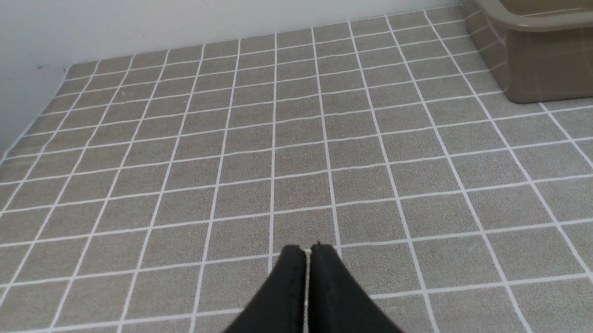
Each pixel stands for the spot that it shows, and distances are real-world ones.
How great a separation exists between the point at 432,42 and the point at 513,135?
181mm

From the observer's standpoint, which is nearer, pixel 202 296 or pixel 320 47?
pixel 202 296

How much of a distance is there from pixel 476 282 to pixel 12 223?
347 millimetres

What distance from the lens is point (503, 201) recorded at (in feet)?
0.967

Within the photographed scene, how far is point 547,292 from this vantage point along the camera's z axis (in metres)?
0.241

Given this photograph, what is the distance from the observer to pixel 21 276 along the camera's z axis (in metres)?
0.294

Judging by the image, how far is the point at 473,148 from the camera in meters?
0.340

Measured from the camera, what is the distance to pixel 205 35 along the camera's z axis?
557mm

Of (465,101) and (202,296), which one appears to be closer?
(202,296)

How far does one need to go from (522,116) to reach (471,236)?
14.9 cm

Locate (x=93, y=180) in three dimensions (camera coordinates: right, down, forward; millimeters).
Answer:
(-179, 7, 367)

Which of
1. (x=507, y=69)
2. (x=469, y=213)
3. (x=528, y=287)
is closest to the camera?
(x=528, y=287)

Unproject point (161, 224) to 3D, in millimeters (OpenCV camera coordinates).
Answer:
(-104, 40, 317)

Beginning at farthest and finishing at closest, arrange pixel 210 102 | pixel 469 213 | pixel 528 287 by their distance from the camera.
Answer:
pixel 210 102, pixel 469 213, pixel 528 287

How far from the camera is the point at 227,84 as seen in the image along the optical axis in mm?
466

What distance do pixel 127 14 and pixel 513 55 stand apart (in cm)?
44.6

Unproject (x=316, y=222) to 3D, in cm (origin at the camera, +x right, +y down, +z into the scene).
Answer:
(1.3, 3.7, 30.2)

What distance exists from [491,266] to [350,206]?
0.101 m

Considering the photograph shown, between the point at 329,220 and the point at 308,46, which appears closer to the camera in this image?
the point at 329,220

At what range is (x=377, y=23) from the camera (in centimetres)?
53.7

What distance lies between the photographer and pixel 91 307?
26.9 centimetres

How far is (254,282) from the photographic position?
269 mm

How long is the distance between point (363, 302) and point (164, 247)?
243 mm
